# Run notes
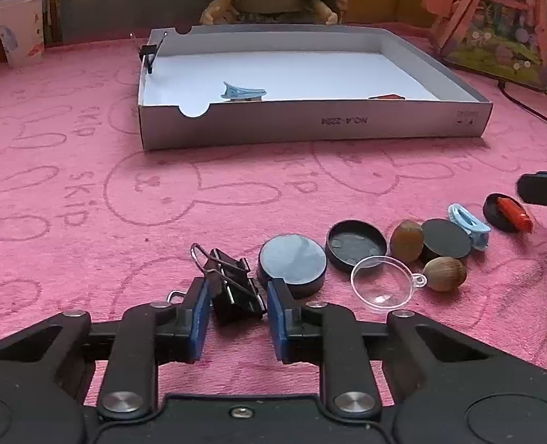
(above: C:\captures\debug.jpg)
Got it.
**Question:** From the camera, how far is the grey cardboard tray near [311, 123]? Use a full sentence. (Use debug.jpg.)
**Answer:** The camera is separated from the grey cardboard tray near [311, 123] by 28.0 cm.

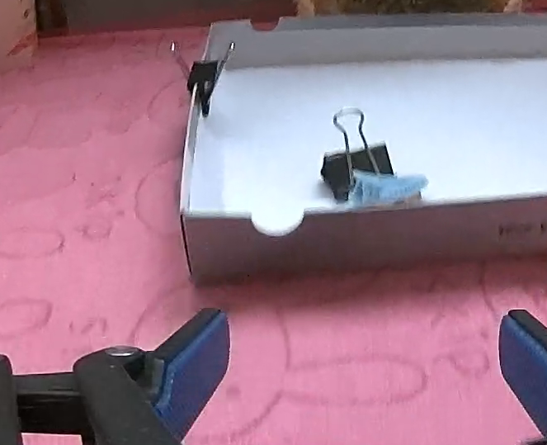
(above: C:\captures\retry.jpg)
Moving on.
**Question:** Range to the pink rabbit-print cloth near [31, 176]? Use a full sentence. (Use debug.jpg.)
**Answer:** The camera is separated from the pink rabbit-print cloth near [31, 176] by 23.9 cm.

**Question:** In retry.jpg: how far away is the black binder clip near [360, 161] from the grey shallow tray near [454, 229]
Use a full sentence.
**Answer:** Measured point to point, the grey shallow tray near [454, 229] and the black binder clip near [360, 161] are 7.1 cm apart.

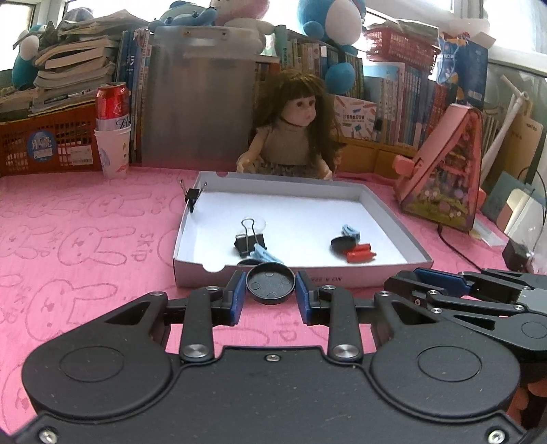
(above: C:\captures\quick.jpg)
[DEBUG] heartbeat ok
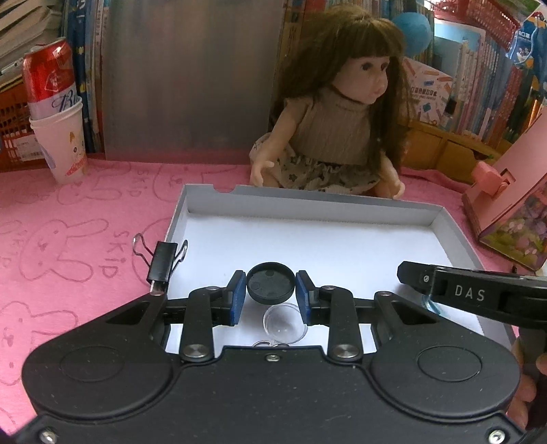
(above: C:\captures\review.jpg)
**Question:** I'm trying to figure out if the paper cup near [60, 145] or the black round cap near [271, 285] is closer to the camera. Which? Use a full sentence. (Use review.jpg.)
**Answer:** Of the two, the paper cup near [60, 145] and the black round cap near [271, 285], the one nearest the camera is the black round cap.

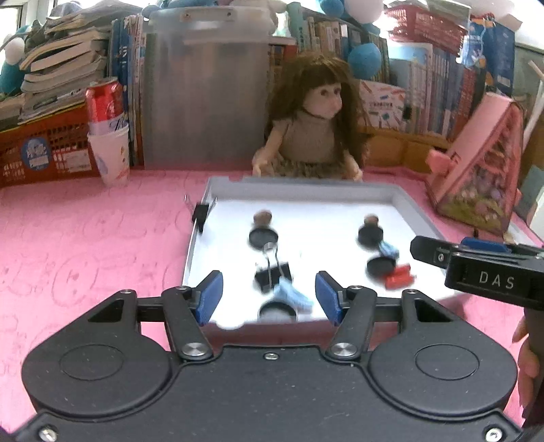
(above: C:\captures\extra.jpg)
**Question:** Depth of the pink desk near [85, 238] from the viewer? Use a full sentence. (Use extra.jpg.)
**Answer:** The pink desk near [85, 238] has a depth from the camera of 26.4 cm.

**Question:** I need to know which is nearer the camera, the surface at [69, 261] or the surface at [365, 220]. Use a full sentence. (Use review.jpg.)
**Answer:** Of the two, the surface at [69, 261] and the surface at [365, 220], the one nearest the camera is the surface at [69, 261].

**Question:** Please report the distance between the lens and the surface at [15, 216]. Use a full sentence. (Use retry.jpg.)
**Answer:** Along the camera's viewing axis, the surface at [15, 216] is 30.4 cm out.

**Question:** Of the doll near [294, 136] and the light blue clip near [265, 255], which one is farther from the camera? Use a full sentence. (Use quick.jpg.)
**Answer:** Between the light blue clip near [265, 255] and the doll near [294, 136], the object deeper in the scene is the doll.

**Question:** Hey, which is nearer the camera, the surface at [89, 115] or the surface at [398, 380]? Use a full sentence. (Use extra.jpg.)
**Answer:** When the surface at [89, 115] and the surface at [398, 380] are compared by distance to the camera, the closer is the surface at [398, 380].

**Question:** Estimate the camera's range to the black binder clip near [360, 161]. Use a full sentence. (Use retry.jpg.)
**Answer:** The photo places the black binder clip near [360, 161] at a depth of 29.7 cm.

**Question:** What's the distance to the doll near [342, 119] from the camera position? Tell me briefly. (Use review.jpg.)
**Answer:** The depth at the doll near [342, 119] is 25.7 cm.

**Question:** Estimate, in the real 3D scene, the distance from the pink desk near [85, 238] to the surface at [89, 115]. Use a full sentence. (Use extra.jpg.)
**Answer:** The segment joining the pink desk near [85, 238] and the surface at [89, 115] has a length of 19.2 cm.

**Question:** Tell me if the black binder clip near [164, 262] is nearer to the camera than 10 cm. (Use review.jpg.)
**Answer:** No.

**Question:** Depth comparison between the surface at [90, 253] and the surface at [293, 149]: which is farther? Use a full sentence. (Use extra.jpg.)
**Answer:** Between the surface at [90, 253] and the surface at [293, 149], the one lying at greater depth is the surface at [293, 149].

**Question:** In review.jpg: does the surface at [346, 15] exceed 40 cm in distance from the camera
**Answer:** No.

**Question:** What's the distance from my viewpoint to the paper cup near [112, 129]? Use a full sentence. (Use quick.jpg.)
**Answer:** The paper cup near [112, 129] lies at roughly 37.5 cm from the camera.

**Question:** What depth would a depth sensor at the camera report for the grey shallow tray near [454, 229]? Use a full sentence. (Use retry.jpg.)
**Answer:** The estimated depth of the grey shallow tray near [454, 229] from the camera is 24.3 cm.

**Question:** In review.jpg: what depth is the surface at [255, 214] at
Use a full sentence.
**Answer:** The photo places the surface at [255, 214] at a depth of 24.6 cm.

